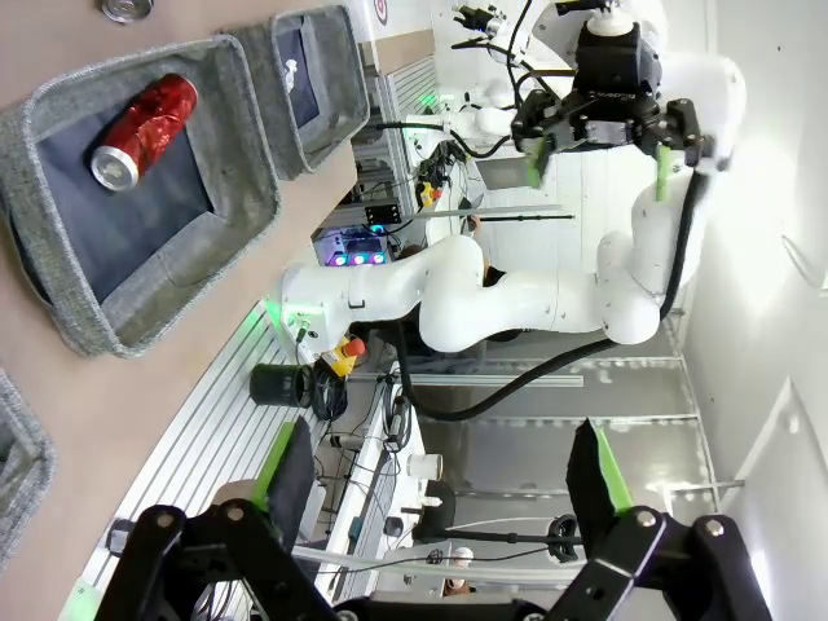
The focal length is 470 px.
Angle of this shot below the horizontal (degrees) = 15
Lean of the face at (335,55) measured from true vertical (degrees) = 2
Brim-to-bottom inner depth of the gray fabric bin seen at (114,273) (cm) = 7.4
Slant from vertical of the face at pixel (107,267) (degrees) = 88
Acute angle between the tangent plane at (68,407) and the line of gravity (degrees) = 90
